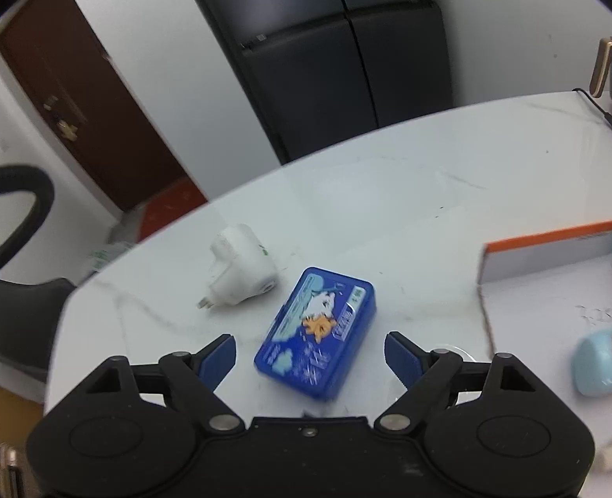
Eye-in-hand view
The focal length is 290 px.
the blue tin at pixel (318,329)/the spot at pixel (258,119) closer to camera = the blue tin at pixel (318,329)
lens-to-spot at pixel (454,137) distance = 31.9 cm
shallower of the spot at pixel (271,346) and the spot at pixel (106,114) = the spot at pixel (271,346)
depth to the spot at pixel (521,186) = 24.3 cm
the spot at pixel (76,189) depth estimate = 163.4 cm
